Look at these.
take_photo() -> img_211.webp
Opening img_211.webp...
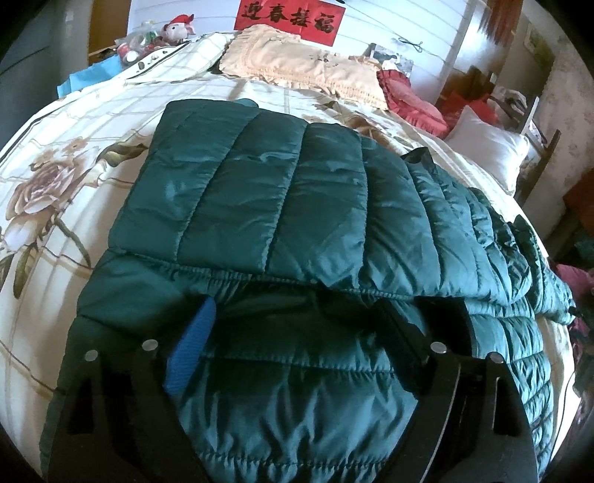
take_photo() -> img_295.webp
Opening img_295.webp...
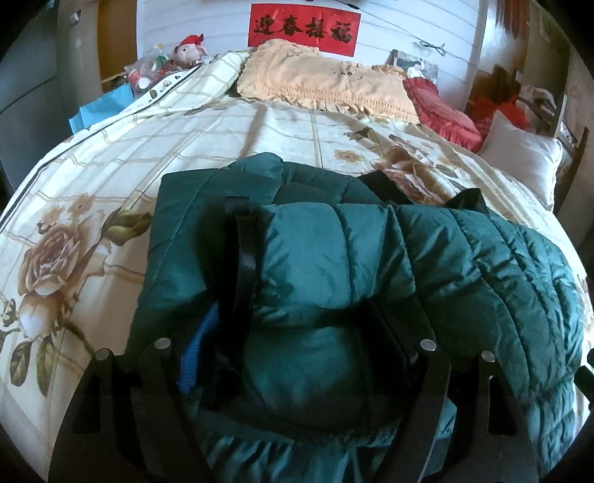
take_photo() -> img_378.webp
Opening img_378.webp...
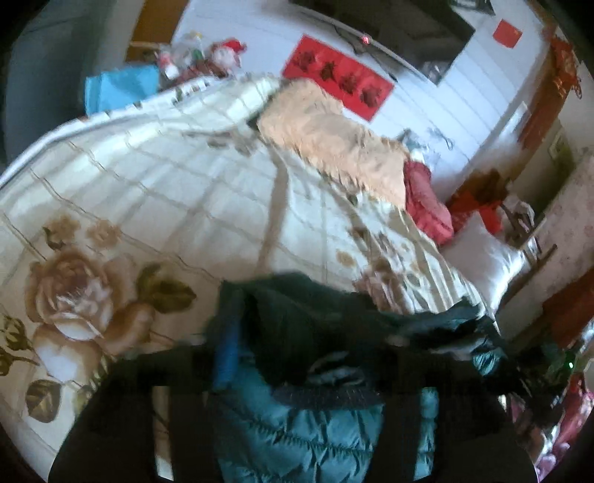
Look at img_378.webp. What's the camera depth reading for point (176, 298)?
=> About 8.9 inches
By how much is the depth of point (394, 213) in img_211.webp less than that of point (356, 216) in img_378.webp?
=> 15.0 inches
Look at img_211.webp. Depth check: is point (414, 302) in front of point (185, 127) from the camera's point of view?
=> Yes
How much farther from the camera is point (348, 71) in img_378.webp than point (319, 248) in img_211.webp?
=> 27.4 inches
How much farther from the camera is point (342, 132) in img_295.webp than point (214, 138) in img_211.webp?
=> 9.4 inches
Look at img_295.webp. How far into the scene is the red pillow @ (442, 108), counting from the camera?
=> About 25.0 inches
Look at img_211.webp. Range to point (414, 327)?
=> About 3.2 inches
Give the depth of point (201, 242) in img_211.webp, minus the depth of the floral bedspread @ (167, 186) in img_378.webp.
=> -8.9 inches
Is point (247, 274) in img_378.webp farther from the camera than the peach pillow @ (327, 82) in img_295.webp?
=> No
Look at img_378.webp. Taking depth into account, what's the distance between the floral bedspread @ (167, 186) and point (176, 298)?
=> About 8.0 inches
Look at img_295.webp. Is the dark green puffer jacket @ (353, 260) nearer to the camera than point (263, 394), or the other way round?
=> Point (263, 394)
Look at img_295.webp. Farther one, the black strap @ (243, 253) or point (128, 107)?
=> Point (128, 107)
